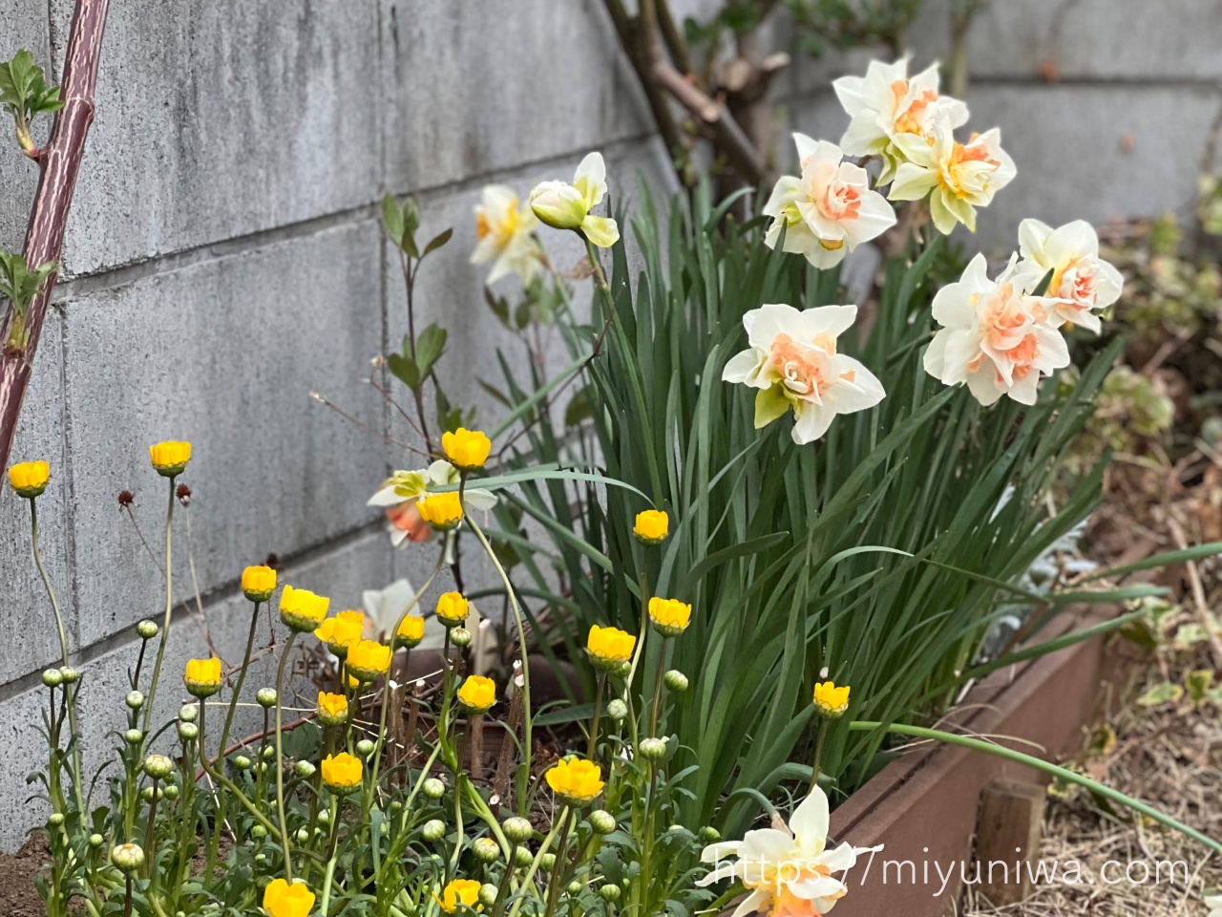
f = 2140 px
(1) For my depth test, please say which of the gray concrete block at (231, 415) and the white daffodil flower at (802, 368) is the farther object.
(1) the white daffodil flower
(2) the gray concrete block
Solution: 2
(2) How far is the yellow flower stem at (64, 654) from me, looking through this camera?
(1) 19.9 cm
(2) 93.6 cm
(3) 43.1 cm
Solution: 2
(3) Distance of pixel (800, 341) from the lens?
(1) 161.7 cm
(2) 272.8 cm
(3) 95.8 cm
(4) 460.2 cm
Solution: 3
(4) Range to pixel (763, 664)?
(1) 101.9 cm
(2) 168.2 cm
Solution: 1
(5) From this vantage point, how far off is pixel (738, 438)?
(1) 151.0 cm
(2) 105.6 cm
Solution: 2
(6) How far off is pixel (259, 525) from whoever took this picture?
(1) 23.4 cm
(2) 69.5 cm
(3) 119.7 cm
(4) 40.4 cm
Solution: 3
